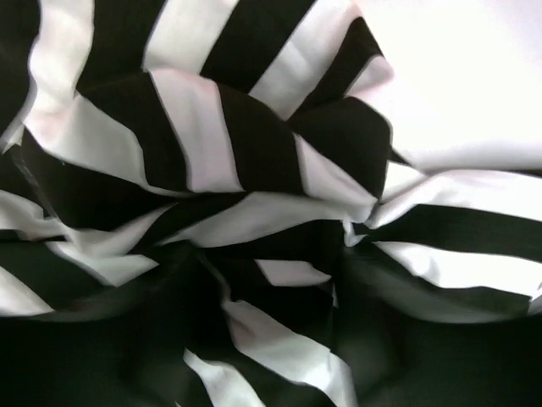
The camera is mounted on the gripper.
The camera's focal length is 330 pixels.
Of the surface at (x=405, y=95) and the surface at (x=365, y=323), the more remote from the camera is the surface at (x=405, y=95).
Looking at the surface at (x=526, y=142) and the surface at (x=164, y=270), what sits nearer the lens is the surface at (x=164, y=270).
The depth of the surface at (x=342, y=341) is 5.1 inches.
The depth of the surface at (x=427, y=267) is 5.7 inches.
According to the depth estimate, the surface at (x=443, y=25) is 5.5 inches from the camera.
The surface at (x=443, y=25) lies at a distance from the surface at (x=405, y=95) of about 1.3 inches.
